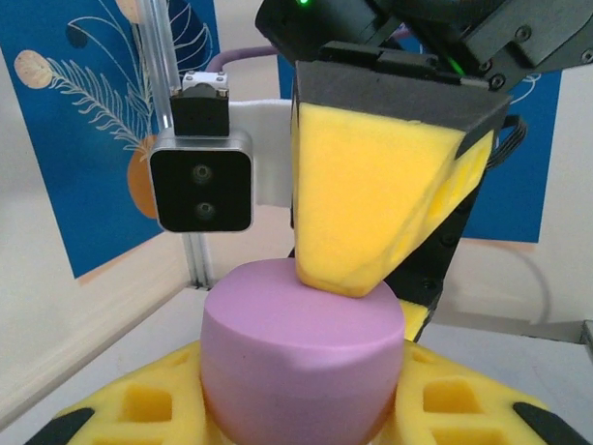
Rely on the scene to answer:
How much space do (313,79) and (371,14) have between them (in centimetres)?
11.8

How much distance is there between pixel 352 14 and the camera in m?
0.184

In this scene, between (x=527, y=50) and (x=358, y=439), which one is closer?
(x=358, y=439)

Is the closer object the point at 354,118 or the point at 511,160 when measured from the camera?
the point at 354,118

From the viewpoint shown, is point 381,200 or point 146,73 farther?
point 146,73

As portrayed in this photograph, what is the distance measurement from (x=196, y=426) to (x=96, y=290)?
26.31 inches

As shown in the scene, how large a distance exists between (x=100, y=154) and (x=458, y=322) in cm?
68.2

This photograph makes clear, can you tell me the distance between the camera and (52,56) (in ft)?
1.795

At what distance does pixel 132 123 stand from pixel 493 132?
70.6 centimetres

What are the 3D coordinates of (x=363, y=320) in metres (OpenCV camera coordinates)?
(0.011, 0.017, 0.065)

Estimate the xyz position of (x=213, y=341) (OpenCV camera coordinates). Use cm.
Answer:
(-1.4, 2.0, 6.4)

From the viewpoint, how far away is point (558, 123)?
1.702 ft

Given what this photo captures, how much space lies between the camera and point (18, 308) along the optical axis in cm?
52.3

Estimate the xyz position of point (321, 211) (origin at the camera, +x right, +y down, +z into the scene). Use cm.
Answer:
(0.5, -0.2, 7.4)

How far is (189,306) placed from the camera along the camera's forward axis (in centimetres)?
73.6

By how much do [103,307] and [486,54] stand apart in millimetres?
676

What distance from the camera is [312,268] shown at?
0.074m

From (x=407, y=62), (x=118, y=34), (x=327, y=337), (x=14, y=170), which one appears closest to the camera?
(x=327, y=337)

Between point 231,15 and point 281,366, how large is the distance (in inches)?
28.11

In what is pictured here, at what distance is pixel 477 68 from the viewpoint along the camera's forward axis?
0.559 ft

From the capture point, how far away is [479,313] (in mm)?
655

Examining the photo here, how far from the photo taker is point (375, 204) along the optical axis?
2.85 inches

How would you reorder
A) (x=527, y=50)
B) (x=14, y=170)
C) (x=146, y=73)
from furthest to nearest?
(x=146, y=73) > (x=14, y=170) > (x=527, y=50)
